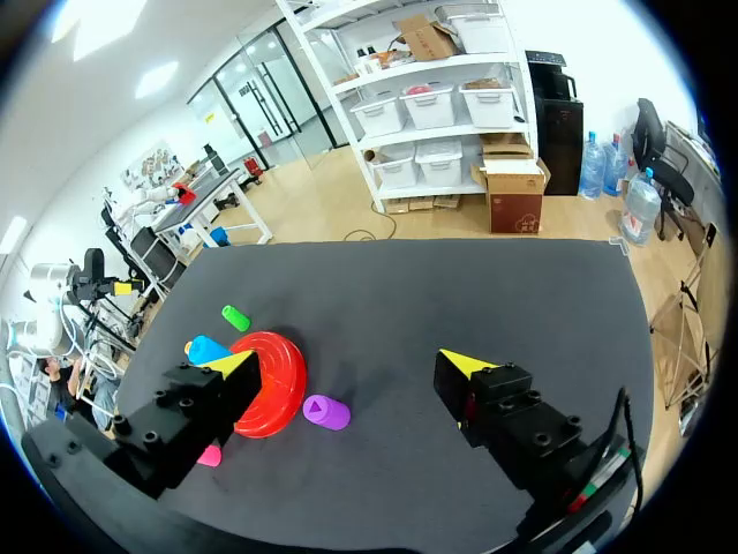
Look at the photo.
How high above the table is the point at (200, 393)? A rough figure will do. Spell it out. Twenty-three centimetres
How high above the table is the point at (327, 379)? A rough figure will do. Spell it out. Zero centimetres
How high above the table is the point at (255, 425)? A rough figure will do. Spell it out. Three centimetres
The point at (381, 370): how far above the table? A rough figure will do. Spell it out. Zero centimetres
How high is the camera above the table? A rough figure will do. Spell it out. Twenty-eight centimetres
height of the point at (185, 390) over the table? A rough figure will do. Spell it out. Twenty-three centimetres
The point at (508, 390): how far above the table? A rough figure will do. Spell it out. Nineteen centimetres
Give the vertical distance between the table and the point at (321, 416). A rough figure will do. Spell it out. Five centimetres
